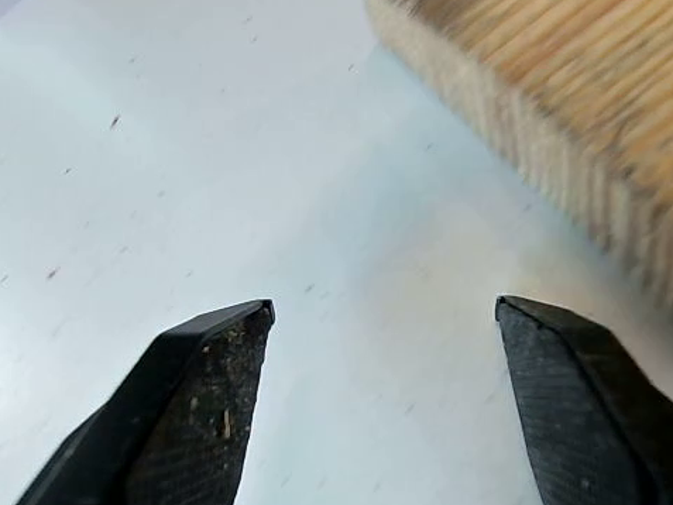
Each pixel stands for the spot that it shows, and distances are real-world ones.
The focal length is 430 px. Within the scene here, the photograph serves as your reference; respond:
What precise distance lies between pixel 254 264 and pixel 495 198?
8.0 centimetres

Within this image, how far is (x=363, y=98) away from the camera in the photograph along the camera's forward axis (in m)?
0.170

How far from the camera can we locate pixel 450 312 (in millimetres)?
109

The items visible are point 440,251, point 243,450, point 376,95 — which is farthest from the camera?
point 376,95

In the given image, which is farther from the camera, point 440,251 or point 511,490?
point 440,251

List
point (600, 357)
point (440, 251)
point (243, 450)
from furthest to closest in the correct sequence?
point (440, 251)
point (243, 450)
point (600, 357)

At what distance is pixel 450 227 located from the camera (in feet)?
0.407

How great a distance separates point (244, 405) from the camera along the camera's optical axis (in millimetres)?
86

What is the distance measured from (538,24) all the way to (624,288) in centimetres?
7.7

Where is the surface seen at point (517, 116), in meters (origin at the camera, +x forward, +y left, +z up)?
(0.115, -0.049, 0.037)

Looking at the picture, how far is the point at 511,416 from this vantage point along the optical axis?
0.089 meters

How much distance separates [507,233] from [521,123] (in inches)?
1.18

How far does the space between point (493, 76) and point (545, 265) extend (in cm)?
5.5

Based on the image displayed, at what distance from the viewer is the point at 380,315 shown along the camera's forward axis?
0.380ft

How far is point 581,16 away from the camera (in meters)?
0.114

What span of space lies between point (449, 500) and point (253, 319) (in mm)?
56

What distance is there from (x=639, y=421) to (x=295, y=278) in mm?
100

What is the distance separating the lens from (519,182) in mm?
122

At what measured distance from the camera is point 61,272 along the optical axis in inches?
7.28

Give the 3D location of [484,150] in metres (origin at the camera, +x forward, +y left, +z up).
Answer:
(0.133, -0.047, 0.032)

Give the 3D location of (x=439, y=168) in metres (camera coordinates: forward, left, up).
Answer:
(0.137, -0.033, 0.027)

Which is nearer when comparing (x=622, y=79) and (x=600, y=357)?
(x=600, y=357)
